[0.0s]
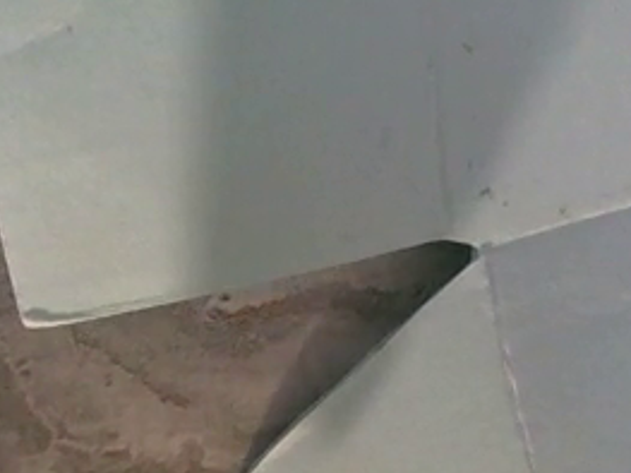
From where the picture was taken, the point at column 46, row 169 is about four inches away.
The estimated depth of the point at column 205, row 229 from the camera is four inches.
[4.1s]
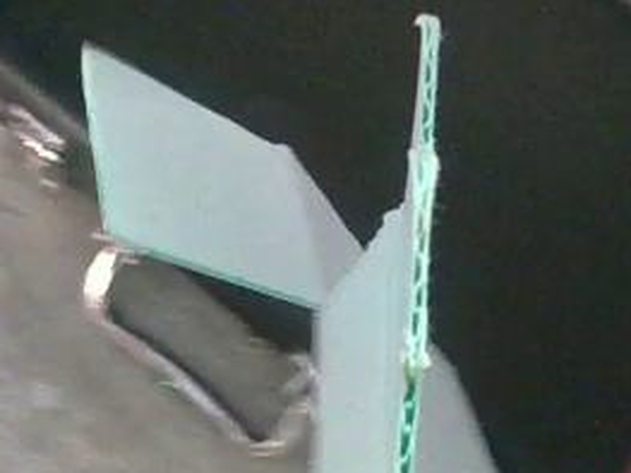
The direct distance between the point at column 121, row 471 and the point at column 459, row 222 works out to six inches.
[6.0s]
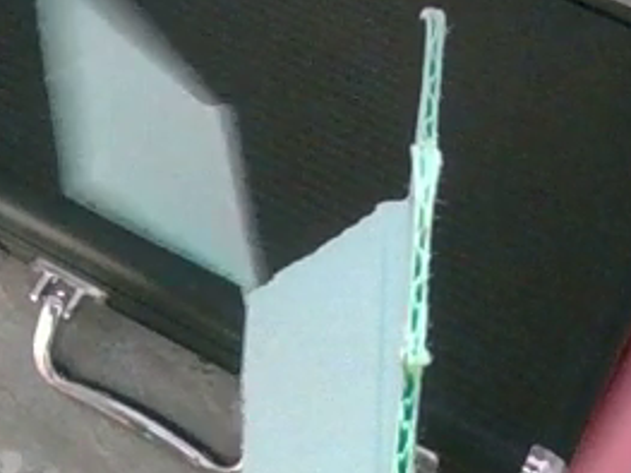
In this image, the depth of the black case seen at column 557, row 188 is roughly fourteen inches.
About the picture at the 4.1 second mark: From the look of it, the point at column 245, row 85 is fourteen inches from the camera.
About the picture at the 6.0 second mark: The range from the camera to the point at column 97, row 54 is fifteen inches.
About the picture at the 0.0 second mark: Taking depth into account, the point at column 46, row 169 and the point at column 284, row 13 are one inch apart.
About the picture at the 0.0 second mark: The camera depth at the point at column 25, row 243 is four inches.
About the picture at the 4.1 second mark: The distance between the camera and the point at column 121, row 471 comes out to fourteen inches.
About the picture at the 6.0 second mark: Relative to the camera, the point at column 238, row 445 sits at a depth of fifteen inches.
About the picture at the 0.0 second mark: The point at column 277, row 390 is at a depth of four inches.
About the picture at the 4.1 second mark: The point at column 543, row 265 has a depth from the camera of thirteen inches.
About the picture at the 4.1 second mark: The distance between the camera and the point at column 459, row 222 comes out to thirteen inches.
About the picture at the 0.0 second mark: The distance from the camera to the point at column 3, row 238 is four inches.
